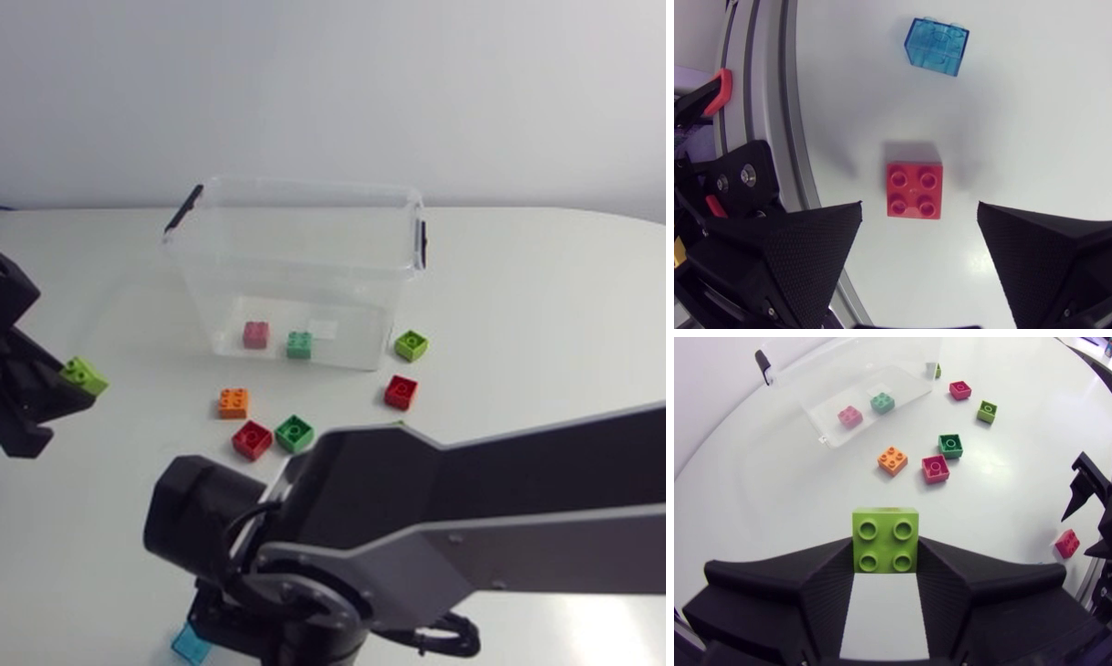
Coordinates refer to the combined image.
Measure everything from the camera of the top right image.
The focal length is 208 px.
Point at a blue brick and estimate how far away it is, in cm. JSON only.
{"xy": [937, 46], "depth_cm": 9.8}
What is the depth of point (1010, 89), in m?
0.12
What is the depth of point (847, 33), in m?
0.13
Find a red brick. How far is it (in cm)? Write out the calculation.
Position in the image: (915, 186)
Endpoints: (912, 218), (914, 162)
Size in pixels = √((914 - 912)² + (218 - 162)²) = 56 px
Actual size ≈ 3.3 cm
Distance from the camera = focal length · actual size / size in pixels = 208 · 3.3 / 56 = 12.3 cm
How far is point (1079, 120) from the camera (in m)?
0.12
